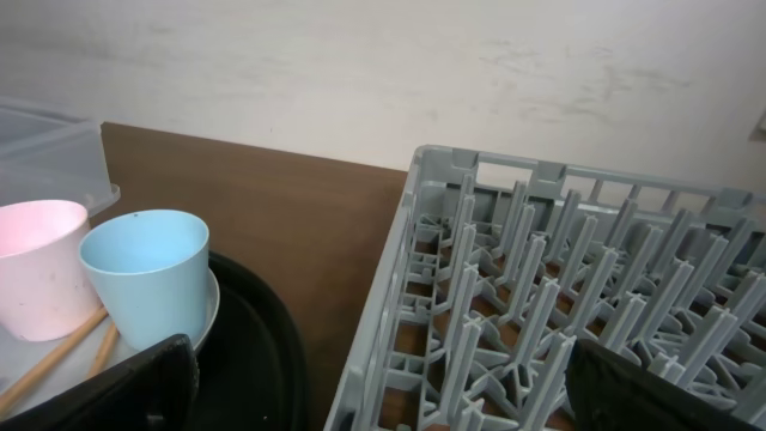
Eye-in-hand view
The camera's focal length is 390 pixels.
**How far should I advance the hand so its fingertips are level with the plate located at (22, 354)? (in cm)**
Still 13.6 cm.

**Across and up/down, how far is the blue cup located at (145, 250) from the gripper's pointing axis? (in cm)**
Go 18.6 cm to the left and 8.1 cm down.

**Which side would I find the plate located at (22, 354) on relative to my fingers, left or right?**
Pretty sure it's left.

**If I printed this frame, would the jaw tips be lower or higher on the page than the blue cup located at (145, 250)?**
In the frame, the jaw tips appear lower than the blue cup located at (145, 250).

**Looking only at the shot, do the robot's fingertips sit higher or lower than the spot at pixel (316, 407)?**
In the shot, the robot's fingertips appear higher than the spot at pixel (316, 407).

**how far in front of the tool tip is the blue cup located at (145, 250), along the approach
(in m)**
About 0.192 m, forward only.

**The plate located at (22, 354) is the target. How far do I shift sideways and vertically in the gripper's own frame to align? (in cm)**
Aligning the claw with the plate located at (22, 354) in the gripper's frame takes 25.7 cm to the left and 13.5 cm down.

